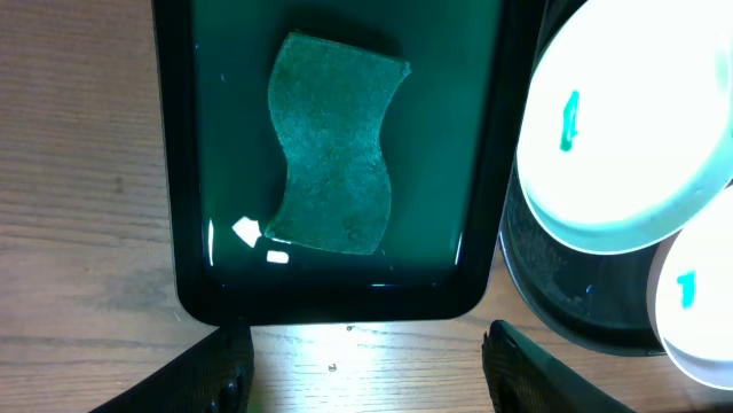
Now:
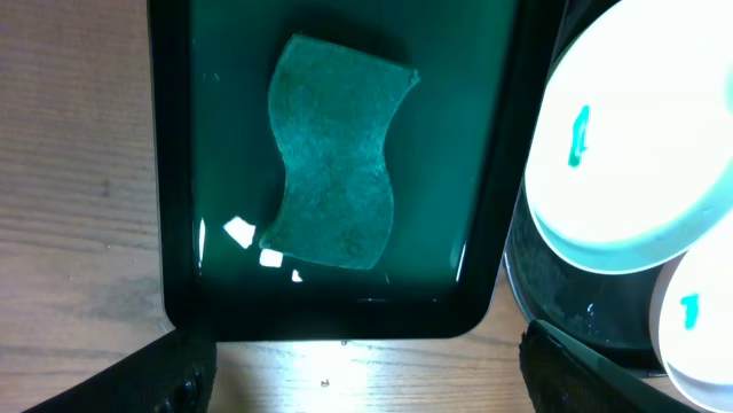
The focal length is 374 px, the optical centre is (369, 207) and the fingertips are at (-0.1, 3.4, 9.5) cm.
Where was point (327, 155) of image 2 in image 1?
[326, 146]
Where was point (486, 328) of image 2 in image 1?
[487, 312]
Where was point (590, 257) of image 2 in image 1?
[585, 239]
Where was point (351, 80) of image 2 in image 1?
[345, 74]
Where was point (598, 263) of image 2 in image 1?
[593, 244]
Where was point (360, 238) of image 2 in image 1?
[360, 224]
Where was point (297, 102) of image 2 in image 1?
[295, 97]
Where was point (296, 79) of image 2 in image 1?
[293, 75]
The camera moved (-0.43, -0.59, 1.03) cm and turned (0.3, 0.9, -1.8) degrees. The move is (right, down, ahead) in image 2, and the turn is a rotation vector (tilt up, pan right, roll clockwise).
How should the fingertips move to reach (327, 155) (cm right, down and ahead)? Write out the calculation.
In image 1: (326, 146)
Lens distortion: small
With the camera's turn undone = (326, 146) rotated by (-0.3, -0.9, 1.8) degrees = (322, 146)
Disparity in y = 146 − 155 = -9 px, too small to triangulate
Depth by eye ≈ 19.2 cm
Right of the camera = (x − centre x) × depth / focal length = (327 − 369) × 19.2 / 374 = -2.2 cm
Down from the camera = (y − centre y) × depth / focal length = (155 − 207) × 19.2 / 374 = -2.7 cm
From the fingertips = (right, down, depth) − fingertips = (-2.2, -2.7, 19.2) − (-0.1, 3.4, 9.5) = (-2.1, -6.1, 9.7) cm
Would the fingertips close on that exact spot? no
